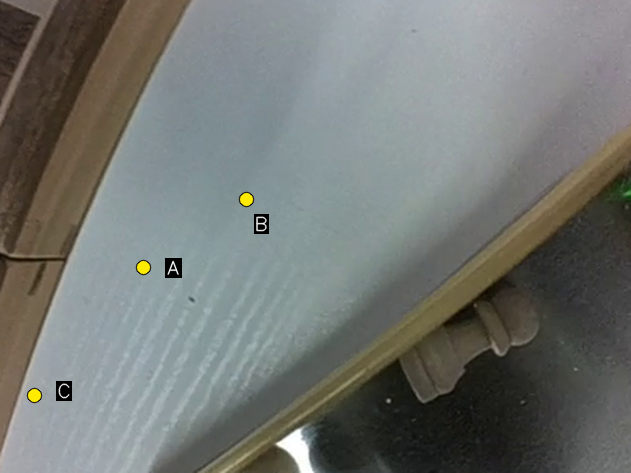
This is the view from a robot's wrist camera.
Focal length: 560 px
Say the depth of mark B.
13.2 cm
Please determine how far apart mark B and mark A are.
3.3 cm
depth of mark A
14.0 cm
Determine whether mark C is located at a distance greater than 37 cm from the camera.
Nope
